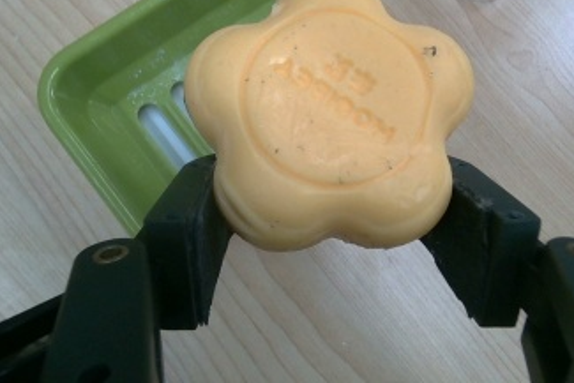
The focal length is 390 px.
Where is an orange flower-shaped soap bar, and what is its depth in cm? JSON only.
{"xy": [327, 87], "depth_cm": 6.3}
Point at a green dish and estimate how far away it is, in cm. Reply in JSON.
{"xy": [112, 78], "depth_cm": 15.6}
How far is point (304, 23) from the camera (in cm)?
6.4
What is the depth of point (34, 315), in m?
0.063
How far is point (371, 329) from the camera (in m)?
0.167
